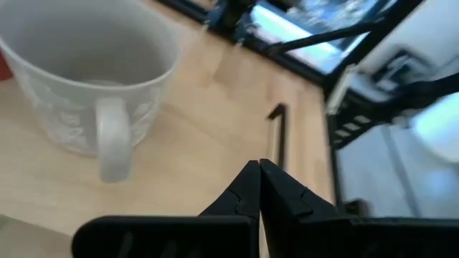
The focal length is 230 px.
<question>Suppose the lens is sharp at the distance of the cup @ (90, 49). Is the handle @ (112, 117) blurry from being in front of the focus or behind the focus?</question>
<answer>in front of the focus</answer>
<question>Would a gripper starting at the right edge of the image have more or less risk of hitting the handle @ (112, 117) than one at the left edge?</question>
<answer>less</answer>
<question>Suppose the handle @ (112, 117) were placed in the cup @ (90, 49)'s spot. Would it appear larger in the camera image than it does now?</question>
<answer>no</answer>
